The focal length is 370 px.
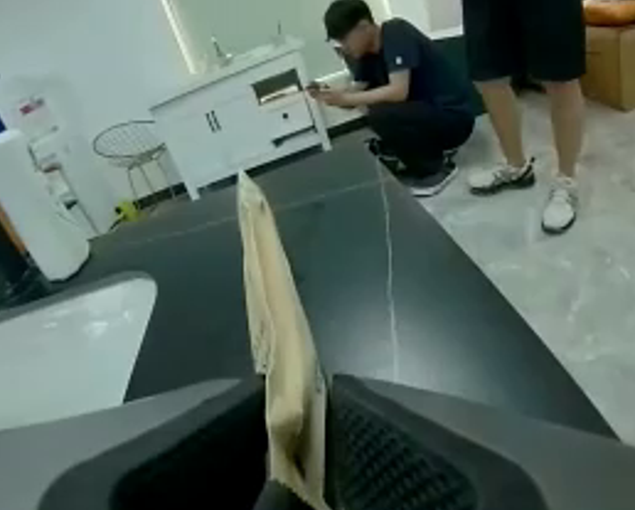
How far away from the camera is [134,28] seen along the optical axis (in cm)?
218.4

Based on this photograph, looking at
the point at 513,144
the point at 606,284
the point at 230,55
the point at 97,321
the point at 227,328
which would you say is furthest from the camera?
the point at 230,55

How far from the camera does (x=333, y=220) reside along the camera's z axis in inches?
10.33

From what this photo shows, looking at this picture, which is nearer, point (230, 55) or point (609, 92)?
point (609, 92)

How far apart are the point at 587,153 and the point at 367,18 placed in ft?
4.001

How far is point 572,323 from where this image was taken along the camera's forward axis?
37.87 inches

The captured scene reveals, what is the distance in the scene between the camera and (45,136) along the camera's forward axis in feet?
7.348

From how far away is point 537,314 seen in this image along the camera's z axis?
3.396 ft

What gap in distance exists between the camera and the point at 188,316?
8.84 inches

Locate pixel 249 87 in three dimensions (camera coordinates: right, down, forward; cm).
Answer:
(-41.2, -102.2, 210.4)

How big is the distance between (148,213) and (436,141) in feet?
7.481

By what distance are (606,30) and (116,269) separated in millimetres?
2478

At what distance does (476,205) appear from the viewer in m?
1.533

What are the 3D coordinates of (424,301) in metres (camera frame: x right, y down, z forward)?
(0.051, 0.023, 0.177)

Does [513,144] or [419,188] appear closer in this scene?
[513,144]

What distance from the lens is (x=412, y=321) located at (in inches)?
6.69

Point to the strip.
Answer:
(264,301)

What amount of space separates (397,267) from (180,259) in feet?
0.567
